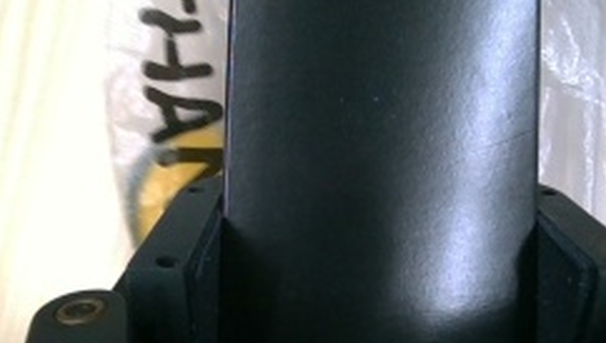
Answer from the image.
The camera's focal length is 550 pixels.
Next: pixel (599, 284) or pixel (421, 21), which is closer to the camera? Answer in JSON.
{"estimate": "pixel (599, 284)"}
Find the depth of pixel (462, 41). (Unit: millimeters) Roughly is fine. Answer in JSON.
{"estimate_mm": 93}
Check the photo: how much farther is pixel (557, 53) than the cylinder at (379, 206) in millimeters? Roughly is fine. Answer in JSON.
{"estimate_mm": 133}
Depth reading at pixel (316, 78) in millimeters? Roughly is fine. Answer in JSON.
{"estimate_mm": 94}
